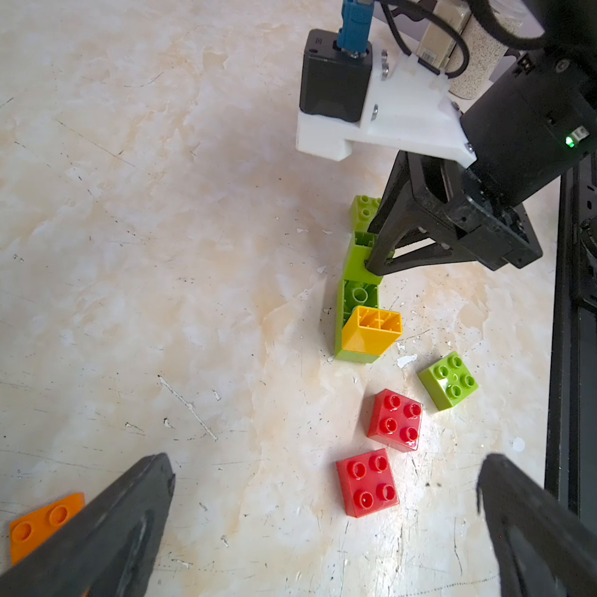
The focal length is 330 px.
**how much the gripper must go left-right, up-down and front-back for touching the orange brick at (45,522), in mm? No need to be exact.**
Left 147 millimeters, down 99 millimeters and forward 44 millimeters

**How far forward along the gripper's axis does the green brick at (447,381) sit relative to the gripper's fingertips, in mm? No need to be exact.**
About 140 millimeters

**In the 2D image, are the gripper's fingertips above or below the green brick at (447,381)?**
Below

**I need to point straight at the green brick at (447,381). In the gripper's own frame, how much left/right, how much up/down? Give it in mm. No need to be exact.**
Right 101 millimeters and down 94 millimeters

